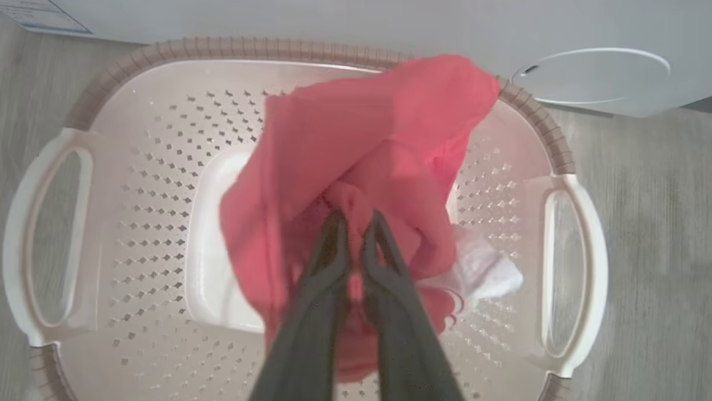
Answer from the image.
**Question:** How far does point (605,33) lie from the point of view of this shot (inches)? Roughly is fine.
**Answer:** The depth is 10 inches.

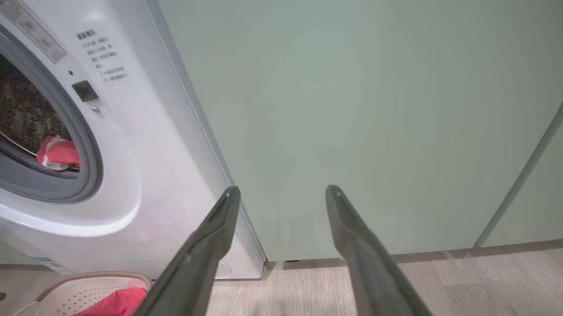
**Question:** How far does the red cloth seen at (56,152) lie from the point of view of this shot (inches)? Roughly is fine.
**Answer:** The depth is 16 inches.

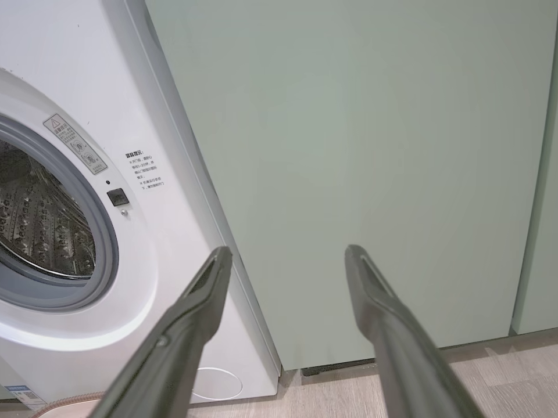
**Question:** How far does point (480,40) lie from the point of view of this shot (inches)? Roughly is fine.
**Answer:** The depth is 12 inches.

